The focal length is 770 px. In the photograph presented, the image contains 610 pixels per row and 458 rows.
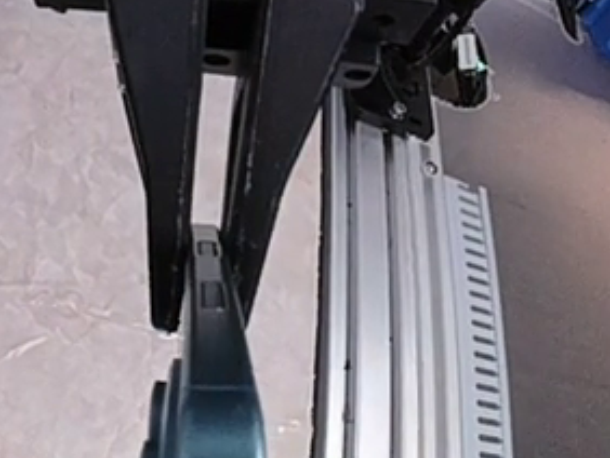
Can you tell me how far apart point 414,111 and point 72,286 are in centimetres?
28.7

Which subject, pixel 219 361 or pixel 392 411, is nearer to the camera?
pixel 219 361

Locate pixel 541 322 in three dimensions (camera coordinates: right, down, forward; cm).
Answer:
(16.3, 6.7, 51.1)

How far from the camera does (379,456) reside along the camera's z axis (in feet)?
1.30

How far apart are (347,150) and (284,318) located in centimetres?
14.1

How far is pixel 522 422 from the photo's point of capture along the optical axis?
0.46m

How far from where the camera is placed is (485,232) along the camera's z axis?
0.53 metres

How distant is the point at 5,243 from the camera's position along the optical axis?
13.79 inches

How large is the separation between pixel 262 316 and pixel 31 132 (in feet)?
0.52

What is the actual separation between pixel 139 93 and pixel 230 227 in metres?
0.03

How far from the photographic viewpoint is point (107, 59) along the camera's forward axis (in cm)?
44.1

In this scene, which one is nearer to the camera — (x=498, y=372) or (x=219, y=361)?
(x=219, y=361)

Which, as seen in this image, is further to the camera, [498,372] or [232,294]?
[498,372]

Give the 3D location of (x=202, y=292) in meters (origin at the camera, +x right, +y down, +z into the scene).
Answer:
(-0.014, 0.009, 0.105)

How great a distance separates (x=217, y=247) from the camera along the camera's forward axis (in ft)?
0.48

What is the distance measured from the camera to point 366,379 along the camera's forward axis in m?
0.42

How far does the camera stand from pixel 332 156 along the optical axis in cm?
49.4

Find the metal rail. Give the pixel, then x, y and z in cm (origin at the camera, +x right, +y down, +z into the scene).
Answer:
(403, 320), at (5.9, 5.5, 45.1)
